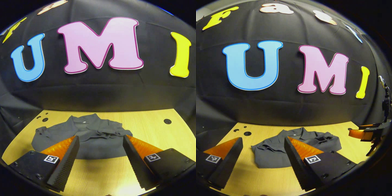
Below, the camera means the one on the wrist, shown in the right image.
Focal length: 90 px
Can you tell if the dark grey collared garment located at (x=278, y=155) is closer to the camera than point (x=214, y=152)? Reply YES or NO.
NO
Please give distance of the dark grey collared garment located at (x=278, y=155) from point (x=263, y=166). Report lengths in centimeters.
~9.8 cm
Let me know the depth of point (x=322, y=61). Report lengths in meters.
Its depth is about 0.432 m.
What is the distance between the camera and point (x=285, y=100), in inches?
Point (x=285, y=100) sits about 20.0 in away.
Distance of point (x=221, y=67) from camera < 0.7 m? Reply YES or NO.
YES
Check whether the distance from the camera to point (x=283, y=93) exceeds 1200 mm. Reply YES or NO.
NO
